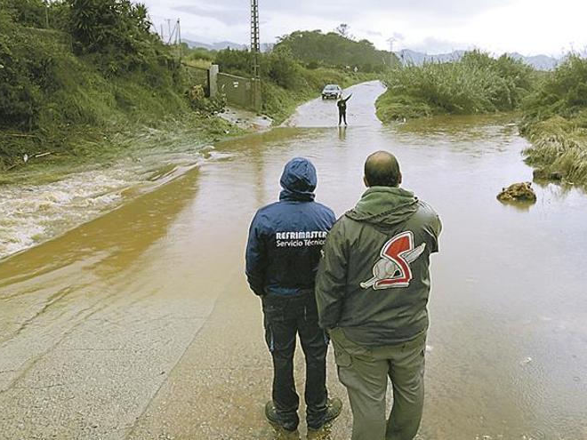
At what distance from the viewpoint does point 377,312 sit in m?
2.81

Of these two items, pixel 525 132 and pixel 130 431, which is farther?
pixel 525 132

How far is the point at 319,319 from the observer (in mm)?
2948

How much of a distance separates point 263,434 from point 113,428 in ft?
3.44

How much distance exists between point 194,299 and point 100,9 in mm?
19225

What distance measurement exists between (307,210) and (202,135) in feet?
64.3

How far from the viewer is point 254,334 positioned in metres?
5.26

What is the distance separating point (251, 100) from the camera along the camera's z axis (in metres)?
32.4

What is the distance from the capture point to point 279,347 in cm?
341

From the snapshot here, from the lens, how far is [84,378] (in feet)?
14.9

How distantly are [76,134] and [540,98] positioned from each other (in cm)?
2284

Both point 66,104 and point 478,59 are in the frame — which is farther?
point 478,59

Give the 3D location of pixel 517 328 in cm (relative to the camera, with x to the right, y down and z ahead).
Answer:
(223, 108, 542)

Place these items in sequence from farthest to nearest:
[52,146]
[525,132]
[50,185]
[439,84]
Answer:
1. [439,84]
2. [525,132]
3. [52,146]
4. [50,185]

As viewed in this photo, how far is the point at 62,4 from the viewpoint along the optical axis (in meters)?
22.9

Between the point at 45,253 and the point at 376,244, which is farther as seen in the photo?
the point at 45,253

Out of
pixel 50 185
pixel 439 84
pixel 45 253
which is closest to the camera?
pixel 45 253

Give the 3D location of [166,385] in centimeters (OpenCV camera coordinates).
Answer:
(-99, 130, 438)

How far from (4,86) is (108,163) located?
3.27m

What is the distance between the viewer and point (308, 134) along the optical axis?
2524 cm

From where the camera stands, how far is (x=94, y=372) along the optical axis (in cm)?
463

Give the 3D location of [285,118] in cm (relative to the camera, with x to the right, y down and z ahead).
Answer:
(-43, -592, 3233)

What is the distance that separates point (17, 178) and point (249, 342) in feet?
34.2
